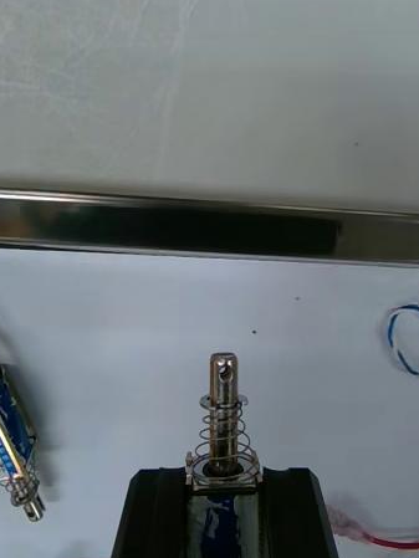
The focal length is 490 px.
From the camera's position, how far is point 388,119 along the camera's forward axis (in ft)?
0.413

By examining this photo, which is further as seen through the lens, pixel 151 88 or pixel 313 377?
pixel 313 377

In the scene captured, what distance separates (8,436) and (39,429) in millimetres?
17

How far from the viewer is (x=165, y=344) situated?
0.479 ft

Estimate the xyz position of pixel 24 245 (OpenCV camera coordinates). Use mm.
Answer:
(-49, -9, 131)

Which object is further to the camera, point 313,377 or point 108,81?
point 313,377

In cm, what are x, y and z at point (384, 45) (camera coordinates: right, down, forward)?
(4.4, -5.9, 11.8)

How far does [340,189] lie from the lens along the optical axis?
0.132m

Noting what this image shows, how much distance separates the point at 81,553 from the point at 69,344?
8.4 centimetres

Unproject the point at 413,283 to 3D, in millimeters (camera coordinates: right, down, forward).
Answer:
(61, 1, 144)

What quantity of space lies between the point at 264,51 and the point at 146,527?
0.350 ft

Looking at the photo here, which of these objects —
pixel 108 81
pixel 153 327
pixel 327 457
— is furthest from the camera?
pixel 327 457

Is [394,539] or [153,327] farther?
[394,539]

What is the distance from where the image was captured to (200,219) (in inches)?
5.15

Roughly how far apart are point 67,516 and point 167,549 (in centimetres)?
10.2

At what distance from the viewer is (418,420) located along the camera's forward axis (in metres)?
0.164

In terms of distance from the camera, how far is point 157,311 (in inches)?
5.58

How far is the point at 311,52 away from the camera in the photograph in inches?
4.65

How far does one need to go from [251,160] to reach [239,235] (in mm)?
20

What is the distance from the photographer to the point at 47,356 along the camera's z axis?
0.145m

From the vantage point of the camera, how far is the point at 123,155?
12.5 centimetres

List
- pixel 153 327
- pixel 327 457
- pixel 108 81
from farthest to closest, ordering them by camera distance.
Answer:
pixel 327 457 > pixel 153 327 > pixel 108 81

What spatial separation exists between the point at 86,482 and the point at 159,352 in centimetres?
5.5
